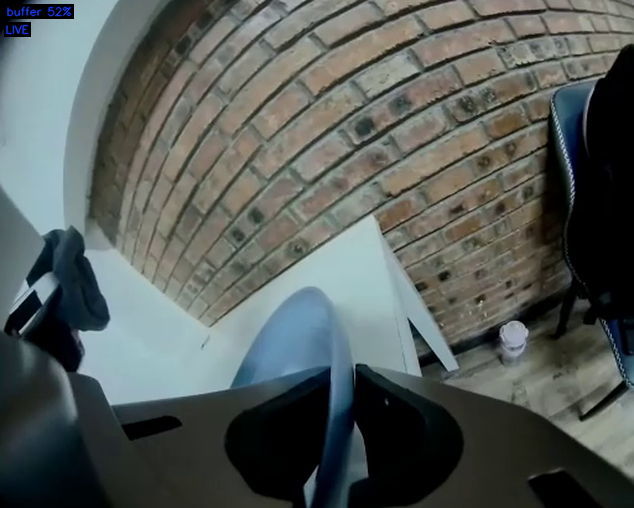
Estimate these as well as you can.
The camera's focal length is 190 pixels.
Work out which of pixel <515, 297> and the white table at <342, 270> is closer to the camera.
the white table at <342, 270>
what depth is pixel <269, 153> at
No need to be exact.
0.35 m
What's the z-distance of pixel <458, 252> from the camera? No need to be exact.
0.37 m
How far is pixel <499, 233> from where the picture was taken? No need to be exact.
0.33 m
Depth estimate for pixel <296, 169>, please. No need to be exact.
0.36 m
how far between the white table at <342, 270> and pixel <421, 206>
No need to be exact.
0.21 m
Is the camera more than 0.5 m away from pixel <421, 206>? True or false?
false
